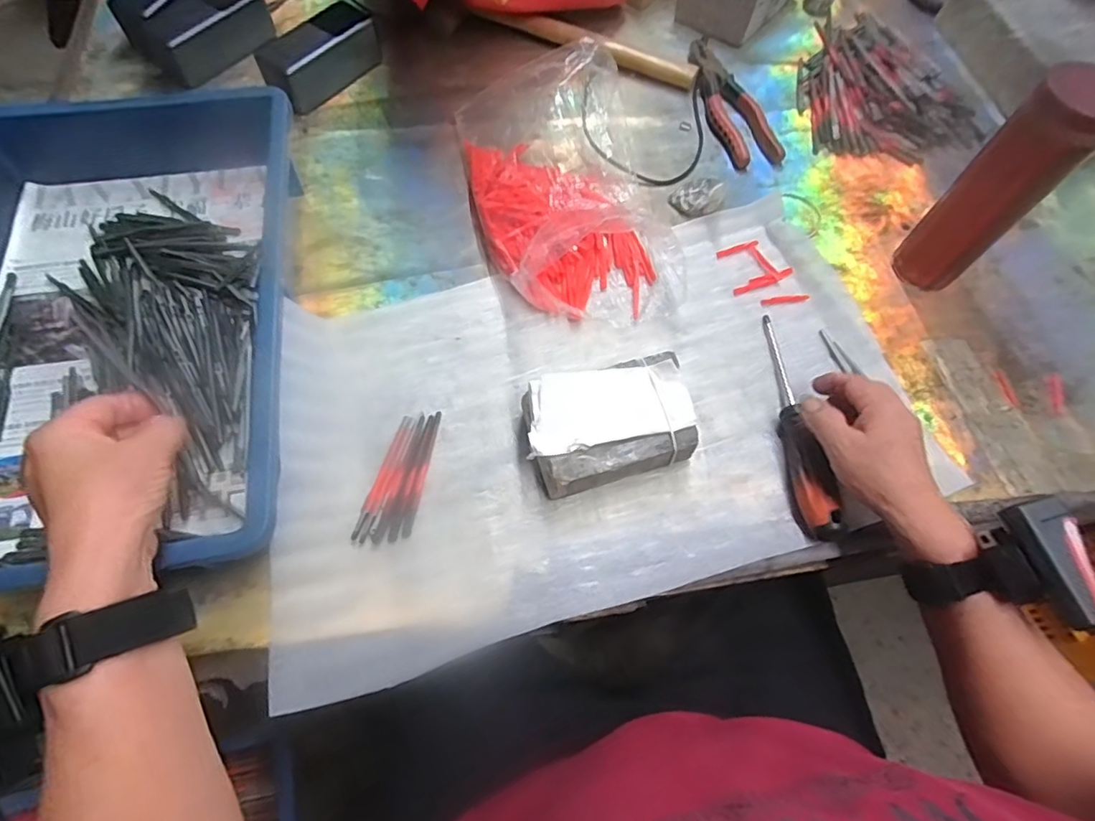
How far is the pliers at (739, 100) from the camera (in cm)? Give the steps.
Opposite edges: (698, 38), (778, 167)
Actual span across the view ≈ 17.2 cm
Span in the image = sqrt((778 - 698)^2 + (167 - 38)^2) = 152 px
Focal length ≈ 560 px
Depth = focal length * actual span / span in the image = 560 * 17.2 / 152 = 63.4 cm
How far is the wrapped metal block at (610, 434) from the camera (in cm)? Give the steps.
Opposite edges: (527, 456), (693, 406)
Actual span across the view ≈ 13.4 cm
Span in the image = sqrt((693 - 527)^2 + (456 - 406)^2) = 173 px
Depth = focal length * actual span / span in the image = 560 * 13.4 / 173 = 43.4 cm
